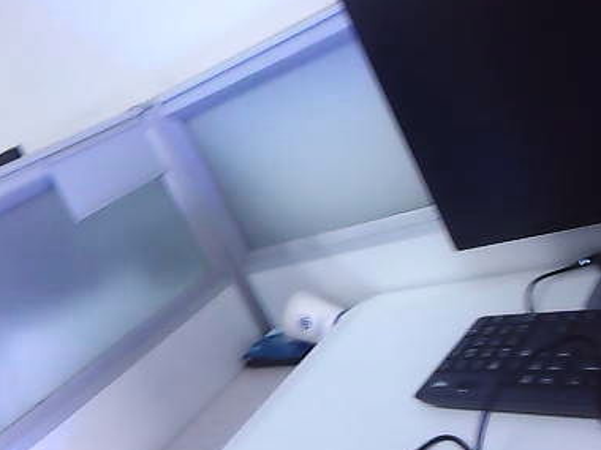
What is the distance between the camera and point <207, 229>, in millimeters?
The depth is 1137 millimeters.
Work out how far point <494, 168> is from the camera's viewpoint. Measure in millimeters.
About 730 millimeters.
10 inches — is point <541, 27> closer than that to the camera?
no
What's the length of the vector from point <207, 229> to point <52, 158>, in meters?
Approximately 0.27 meters.
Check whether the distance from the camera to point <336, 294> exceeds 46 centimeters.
yes
